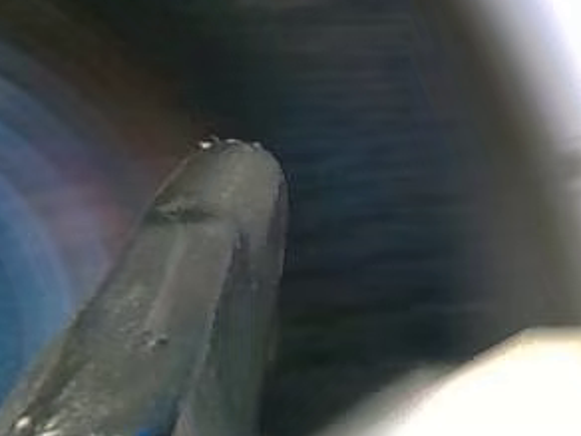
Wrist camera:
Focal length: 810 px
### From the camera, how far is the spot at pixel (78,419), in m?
It's roughly 0.059 m from the lens.

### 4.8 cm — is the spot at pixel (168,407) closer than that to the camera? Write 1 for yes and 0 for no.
0

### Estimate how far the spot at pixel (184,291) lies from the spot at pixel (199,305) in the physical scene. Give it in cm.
Estimated: 0.2 cm.

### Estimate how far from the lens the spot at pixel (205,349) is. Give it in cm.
Looks like 6.6 cm.

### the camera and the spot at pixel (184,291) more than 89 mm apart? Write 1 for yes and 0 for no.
0

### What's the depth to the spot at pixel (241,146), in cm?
Roughly 8.1 cm.

